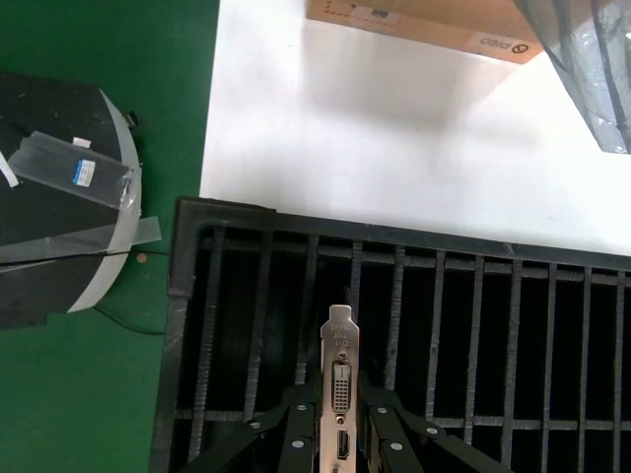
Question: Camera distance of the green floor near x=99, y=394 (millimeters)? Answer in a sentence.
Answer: The green floor near x=99, y=394 has a depth from the camera of 1016 millimeters.

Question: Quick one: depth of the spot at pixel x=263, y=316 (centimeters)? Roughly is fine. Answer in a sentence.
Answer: The distance from the camera to the spot at pixel x=263, y=316 is 30 centimeters.

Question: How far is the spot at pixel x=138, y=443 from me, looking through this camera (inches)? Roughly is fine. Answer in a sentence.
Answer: Measured from the camera, the spot at pixel x=138, y=443 is 40 inches away.

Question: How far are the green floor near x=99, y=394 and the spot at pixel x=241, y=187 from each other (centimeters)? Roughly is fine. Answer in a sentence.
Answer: The Euclidean distance from the green floor near x=99, y=394 to the spot at pixel x=241, y=187 measures 89 centimeters.

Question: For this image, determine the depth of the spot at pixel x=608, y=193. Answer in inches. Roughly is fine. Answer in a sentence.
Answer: From the viewpoint of this photo, the spot at pixel x=608, y=193 is 21 inches away.

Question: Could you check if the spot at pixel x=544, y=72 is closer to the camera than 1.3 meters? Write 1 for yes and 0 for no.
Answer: 1

